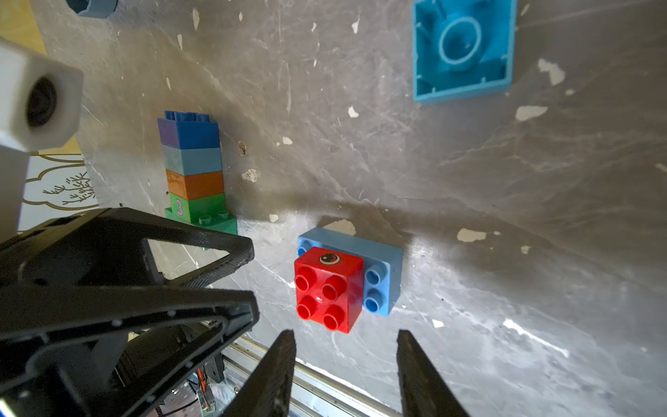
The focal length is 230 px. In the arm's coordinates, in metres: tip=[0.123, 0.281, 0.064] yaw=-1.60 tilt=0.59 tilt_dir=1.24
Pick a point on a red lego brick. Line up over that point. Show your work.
Red lego brick: at (328, 289)
Spot straight below the gripper: (380, 293)
Gap right in the picture ≈ -0.020 m
Gap up in the picture ≈ 0.006 m
Picture right, in the arm's axes = (cos(yaw), sin(yaw)) = (cos(-1.60), sin(-1.60)) = (-0.029, -1.000)
Picture up, in the arm's axes = (-sin(yaw), cos(yaw)) = (1.000, -0.029)
Move = gap right × picture right + gap up × picture up = -0.020 × (-0.029, -1.000) + 0.006 × (1.000, -0.029) = (0.007, 0.020) m
New position = tip + move = (0.123, 0.281) + (0.007, 0.020) = (0.130, 0.301) m
Length of the move = √(0.007² + 0.020²) = 0.021 m
Lined up already (within 0.02 m)? 0.021 ≥ 0.02, so no
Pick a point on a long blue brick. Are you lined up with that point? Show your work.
Long blue brick: at (382, 274)
Spot straight below the gripper: (380, 293)
Gap right in the picture ≈ 0.001 m
Gap up in the picture ≈ 0.012 m
Picture right, in the arm's axes = (cos(yaw), sin(yaw)) = (cos(-1.60), sin(-1.60)) = (-0.029, -1.000)
Picture up, in the arm's axes = (-sin(yaw), cos(yaw)) = (1.000, -0.029)
Move = gap right × picture right + gap up × picture up = 0.001 × (-0.029, -1.000) + 0.012 × (1.000, -0.029) = (0.012, -0.001) m
New position = tip + move = (0.123, 0.281) + (0.012, -0.001) = (0.135, 0.280) m
Length of the move = √(0.012² + (-0.001)²) = 0.012 m
Lined up (within 0.02 m)? 0.012 < 0.02, so yes
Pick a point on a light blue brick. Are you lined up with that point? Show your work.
Light blue brick: at (463, 50)
Spot straight below the gripper: (380, 293)
Gap right in the picture ≈ 0.024 m
Gap up in the picture ≈ 0.104 m
Picture right, in the arm's axes = (cos(yaw), sin(yaw)) = (cos(-1.60), sin(-1.60)) = (-0.029, -1.000)
Picture up, in the arm's axes = (-sin(yaw), cos(yaw)) = (1.000, -0.029)
Move = gap right × picture right + gap up × picture up = 0.024 × (-0.029, -1.000) + 0.104 × (1.000, -0.029) = (0.103, -0.027) m
New position = tip + move = (0.123, 0.281) + (0.103, -0.027) = (0.226, 0.254) m
Length of the move = √(0.103² + (-0.027)²) = 0.106 m
Lined up (within 0.02 m)? 0.106 ≥ 0.02, so no
